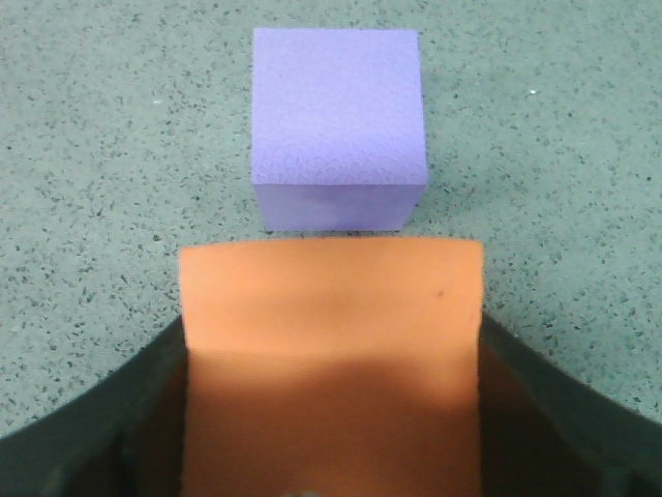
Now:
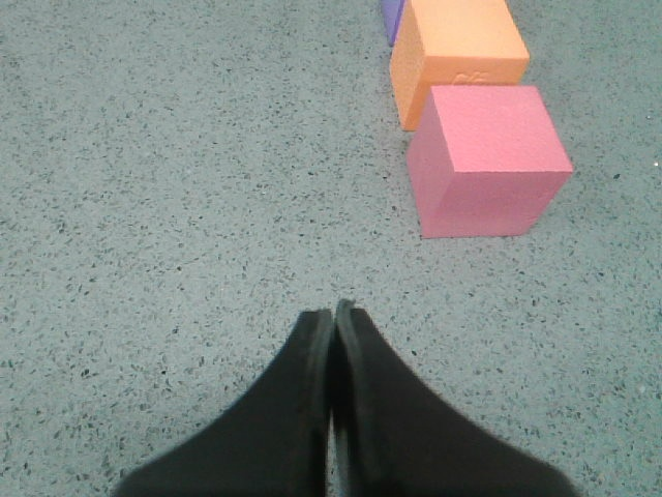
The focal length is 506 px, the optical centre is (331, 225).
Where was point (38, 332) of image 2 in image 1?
out of view
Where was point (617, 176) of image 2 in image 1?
out of view
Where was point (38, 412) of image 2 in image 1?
out of view
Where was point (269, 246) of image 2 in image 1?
out of view
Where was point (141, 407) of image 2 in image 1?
out of view
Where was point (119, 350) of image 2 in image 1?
out of view
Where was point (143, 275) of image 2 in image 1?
out of view
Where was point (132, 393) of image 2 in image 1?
out of view
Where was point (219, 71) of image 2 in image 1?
out of view
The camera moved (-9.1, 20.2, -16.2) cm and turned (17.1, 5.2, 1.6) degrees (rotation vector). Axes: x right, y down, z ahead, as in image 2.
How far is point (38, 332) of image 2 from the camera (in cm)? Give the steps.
In image 1: out of view, so can't triangulate
Depth ≈ 23.4 cm
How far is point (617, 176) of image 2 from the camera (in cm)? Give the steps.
In image 1: out of view, so can't triangulate
Depth ≈ 32.4 cm
